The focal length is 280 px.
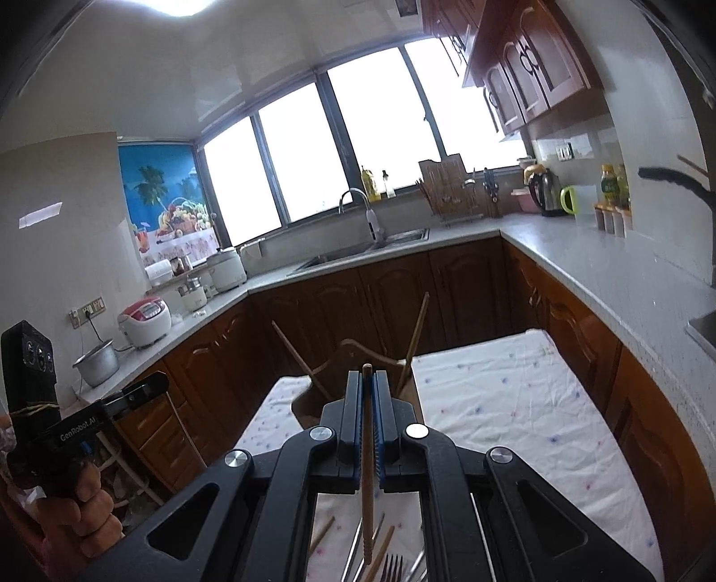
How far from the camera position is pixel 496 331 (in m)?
1.155

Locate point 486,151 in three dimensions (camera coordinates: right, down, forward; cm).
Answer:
(77.7, -97.0, 139.6)

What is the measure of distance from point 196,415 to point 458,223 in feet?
5.227

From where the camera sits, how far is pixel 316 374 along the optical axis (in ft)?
1.130

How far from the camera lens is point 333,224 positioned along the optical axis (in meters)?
1.714

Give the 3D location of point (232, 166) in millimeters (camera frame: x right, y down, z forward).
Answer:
(-1045, -1120, 1828)

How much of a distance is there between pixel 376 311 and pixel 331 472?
1.215m

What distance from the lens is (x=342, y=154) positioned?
5.290 feet

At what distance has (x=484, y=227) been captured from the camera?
110.3 cm

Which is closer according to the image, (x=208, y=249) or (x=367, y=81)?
(x=367, y=81)

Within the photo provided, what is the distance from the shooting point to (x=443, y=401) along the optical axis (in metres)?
0.400

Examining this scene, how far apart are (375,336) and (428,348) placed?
0.266 m

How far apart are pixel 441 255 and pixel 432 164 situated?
0.610m

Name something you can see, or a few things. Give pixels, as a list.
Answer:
- wooden chopstick [368,470]

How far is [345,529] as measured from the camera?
0.240m

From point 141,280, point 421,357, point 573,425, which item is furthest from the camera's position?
point 141,280

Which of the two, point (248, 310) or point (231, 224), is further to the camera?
point (231, 224)

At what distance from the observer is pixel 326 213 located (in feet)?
5.641
